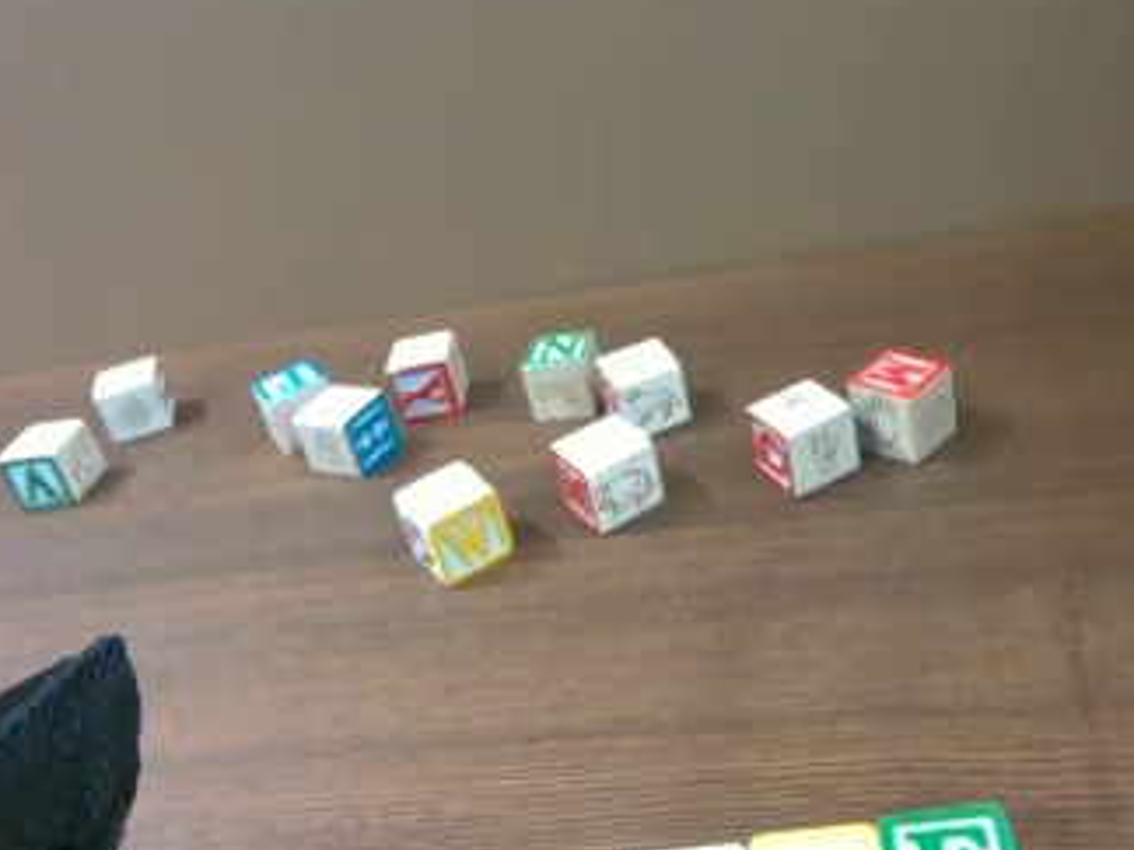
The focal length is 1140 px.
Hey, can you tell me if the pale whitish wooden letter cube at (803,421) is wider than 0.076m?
No
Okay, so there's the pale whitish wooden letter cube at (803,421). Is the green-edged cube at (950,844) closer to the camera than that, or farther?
Closer
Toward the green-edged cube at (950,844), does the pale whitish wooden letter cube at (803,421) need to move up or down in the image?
Down
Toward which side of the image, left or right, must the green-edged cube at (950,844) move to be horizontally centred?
Left
